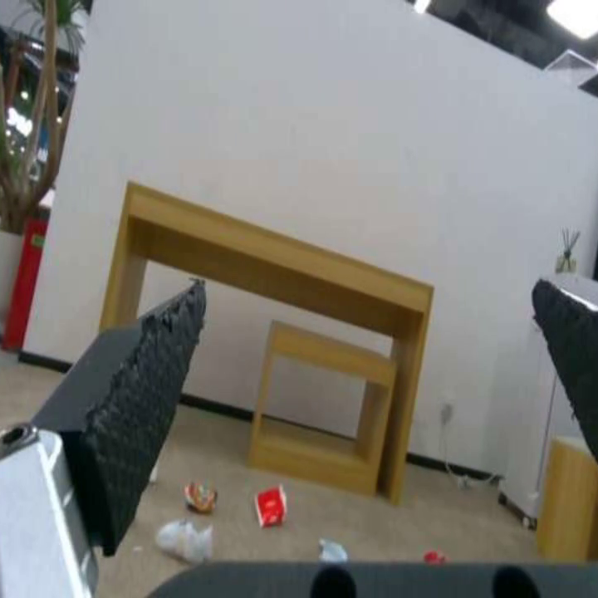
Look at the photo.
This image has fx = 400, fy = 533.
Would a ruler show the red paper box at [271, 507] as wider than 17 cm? No
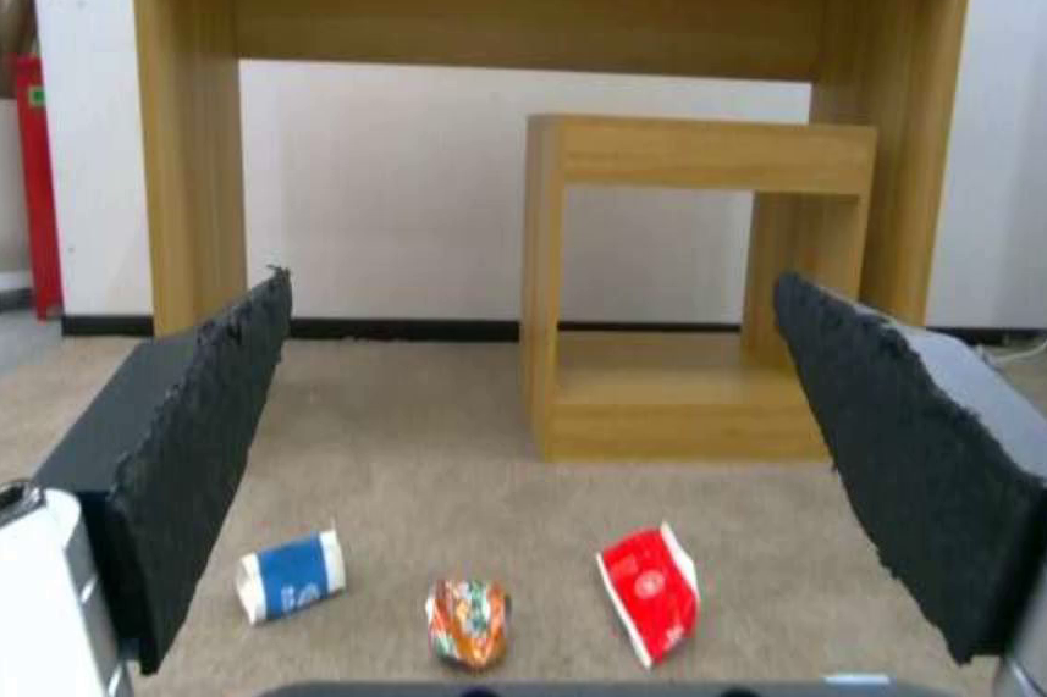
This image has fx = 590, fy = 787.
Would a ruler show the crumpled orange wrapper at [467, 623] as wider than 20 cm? No
